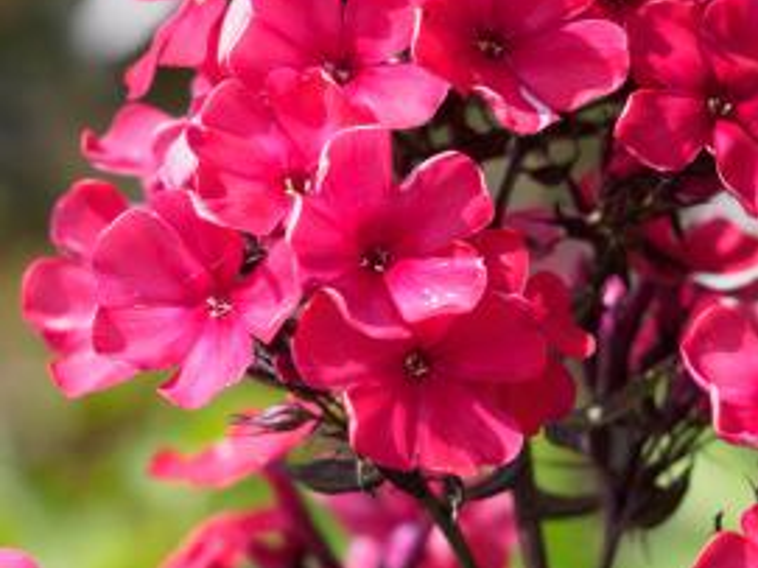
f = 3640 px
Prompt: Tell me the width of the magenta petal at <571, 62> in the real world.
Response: 1.3cm wide.

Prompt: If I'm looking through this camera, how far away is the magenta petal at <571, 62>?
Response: I'd estimate 43.7cm.

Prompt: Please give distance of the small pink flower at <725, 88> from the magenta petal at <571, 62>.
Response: That's roughly 2.0cm.

